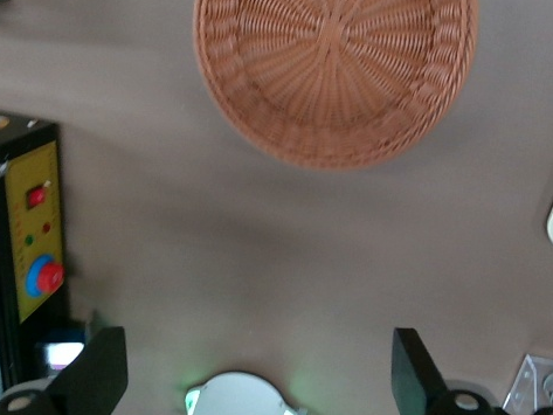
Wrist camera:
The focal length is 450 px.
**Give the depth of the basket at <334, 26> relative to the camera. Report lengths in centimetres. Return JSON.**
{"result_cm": 49.5}

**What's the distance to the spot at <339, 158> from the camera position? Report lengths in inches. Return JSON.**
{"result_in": 20.5}

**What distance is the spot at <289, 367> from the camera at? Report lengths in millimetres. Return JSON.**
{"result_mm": 726}

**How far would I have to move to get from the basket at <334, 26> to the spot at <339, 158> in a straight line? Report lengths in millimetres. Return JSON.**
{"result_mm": 148}

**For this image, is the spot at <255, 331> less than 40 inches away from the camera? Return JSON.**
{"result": true}

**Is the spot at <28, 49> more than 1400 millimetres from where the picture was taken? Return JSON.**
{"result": false}

